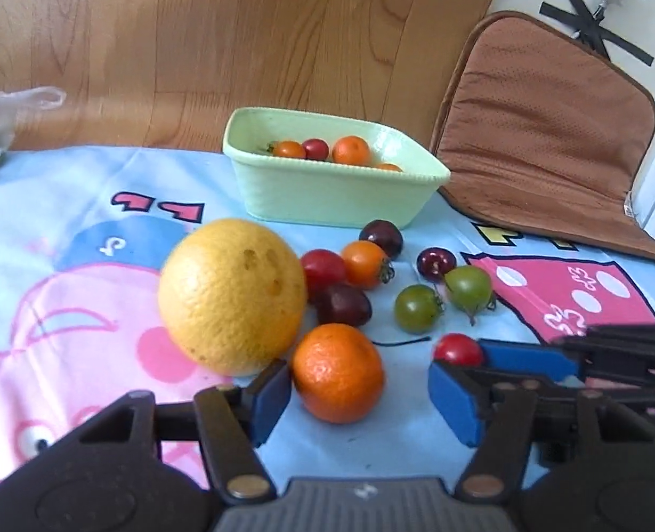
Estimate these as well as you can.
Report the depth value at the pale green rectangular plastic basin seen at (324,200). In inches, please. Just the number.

10.7

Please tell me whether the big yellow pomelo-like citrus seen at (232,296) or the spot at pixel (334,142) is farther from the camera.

spot at pixel (334,142)

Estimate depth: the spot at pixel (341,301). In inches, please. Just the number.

7.6

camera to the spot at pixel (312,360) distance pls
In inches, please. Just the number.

5.8

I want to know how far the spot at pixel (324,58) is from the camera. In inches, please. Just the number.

15.4

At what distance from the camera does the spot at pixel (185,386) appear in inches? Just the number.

6.4

